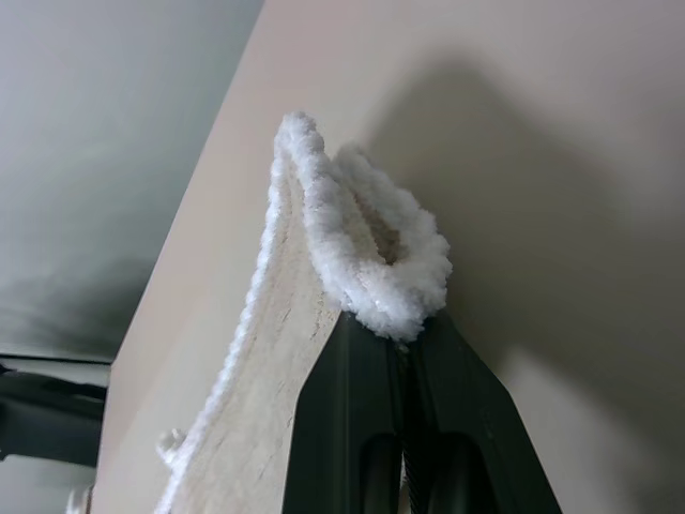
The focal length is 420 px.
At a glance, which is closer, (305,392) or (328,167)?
(305,392)

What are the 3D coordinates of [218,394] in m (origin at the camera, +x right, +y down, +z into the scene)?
(-0.065, 0.075, 0.230)

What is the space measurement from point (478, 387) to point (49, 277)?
933mm

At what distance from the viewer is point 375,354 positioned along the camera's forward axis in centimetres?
6.7

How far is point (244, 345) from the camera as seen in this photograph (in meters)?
0.211

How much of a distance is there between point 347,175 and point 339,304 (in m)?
0.047

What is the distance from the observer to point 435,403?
2.43 inches

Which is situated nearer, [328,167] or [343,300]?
[343,300]

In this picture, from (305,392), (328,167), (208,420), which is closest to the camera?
(305,392)

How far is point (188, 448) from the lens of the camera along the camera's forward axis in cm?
25.8

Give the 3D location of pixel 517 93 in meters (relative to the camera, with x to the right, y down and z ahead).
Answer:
(0.049, -0.044, 0.113)

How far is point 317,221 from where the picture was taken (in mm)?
90

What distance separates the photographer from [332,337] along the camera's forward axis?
70mm

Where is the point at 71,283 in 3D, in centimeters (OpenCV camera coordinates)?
(-51.6, 5.2, 81.2)

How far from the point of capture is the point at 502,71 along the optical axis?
0.117 meters

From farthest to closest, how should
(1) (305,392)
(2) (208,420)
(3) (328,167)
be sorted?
(2) (208,420), (3) (328,167), (1) (305,392)

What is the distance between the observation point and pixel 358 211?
9.8cm

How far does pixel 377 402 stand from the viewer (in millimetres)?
61

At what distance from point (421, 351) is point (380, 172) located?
0.057 metres

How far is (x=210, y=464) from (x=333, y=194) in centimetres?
19.8
